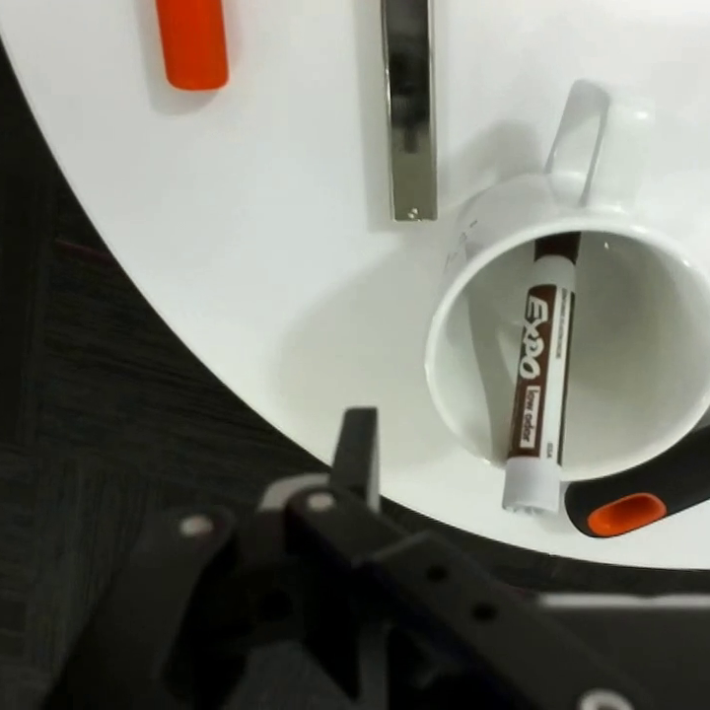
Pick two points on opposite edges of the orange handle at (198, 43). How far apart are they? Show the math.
Actual size: about 2.2 cm
Endpoints: (161, 48), (226, 41)
Size in pixels = sqrt((226 - 161)^2 + (48 - 41)^2) = 65 px
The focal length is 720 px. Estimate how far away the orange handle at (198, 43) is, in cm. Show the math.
Depth = focal length * actual size / size in pixels = 720 * 2.2 / 65 = 24.4 cm
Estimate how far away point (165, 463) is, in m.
1.27
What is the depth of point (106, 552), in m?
1.39
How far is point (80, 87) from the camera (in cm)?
26.6
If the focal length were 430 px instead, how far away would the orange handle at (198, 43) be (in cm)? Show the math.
Depth = focal length * actual size / size in pixels = 430 * 2.2 / 65 = 14.6 cm
